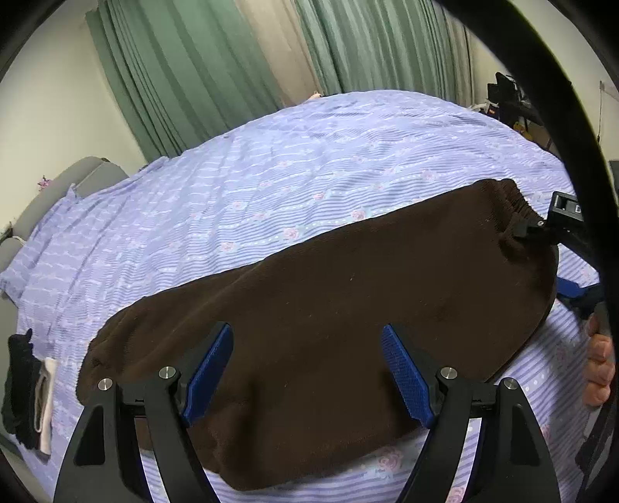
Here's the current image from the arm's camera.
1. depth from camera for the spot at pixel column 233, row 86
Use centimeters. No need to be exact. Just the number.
139
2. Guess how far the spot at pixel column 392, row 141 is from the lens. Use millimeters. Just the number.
376
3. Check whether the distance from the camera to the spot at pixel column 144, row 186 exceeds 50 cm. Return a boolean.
True
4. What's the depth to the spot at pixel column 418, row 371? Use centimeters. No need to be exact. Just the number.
7
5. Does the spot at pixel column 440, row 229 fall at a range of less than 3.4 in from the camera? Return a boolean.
False
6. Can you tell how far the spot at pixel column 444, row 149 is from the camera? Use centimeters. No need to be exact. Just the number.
32
